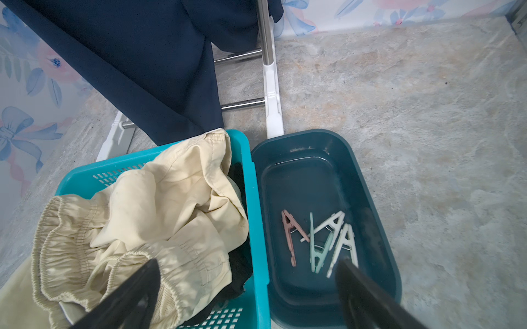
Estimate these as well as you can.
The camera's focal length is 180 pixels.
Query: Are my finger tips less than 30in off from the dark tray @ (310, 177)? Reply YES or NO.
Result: YES
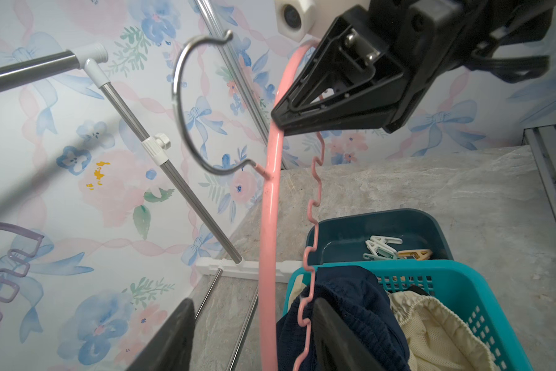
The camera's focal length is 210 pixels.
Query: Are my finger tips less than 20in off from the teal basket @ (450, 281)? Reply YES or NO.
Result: YES
